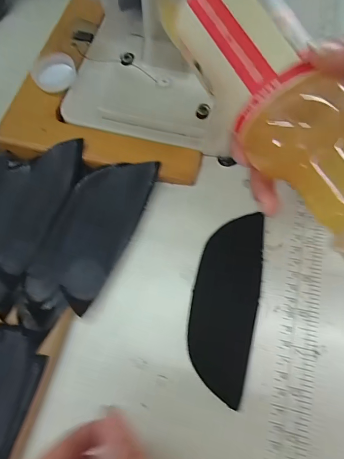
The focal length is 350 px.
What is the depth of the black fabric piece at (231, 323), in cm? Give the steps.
Edges: (256, 212), (224, 403)
True span: about 14.0 cm
Span in the image = sqrt((256 - 224)^2 + (403 - 212)^2) = 194 px
Depth = focal length * true span / span in the image = 350 * 14.0 / 194 = 25.3 cm
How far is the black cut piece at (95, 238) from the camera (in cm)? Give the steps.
Edges: (158, 163), (74, 312)
True span: about 13.8 cm
Span in the image = sqrt((158 - 74)^2 + (312 - 163)^2) = 171 px
Depth = focal length * true span / span in the image = 350 * 13.8 / 171 = 28.2 cm
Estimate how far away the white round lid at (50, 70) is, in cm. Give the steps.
Edges: (30, 73), (76, 73)
True span: about 4.4 cm
Span in the image = 76 - 30 = 46 px
Depth = focal length * true span / span in the image = 350 * 4.4 / 46 = 33.5 cm
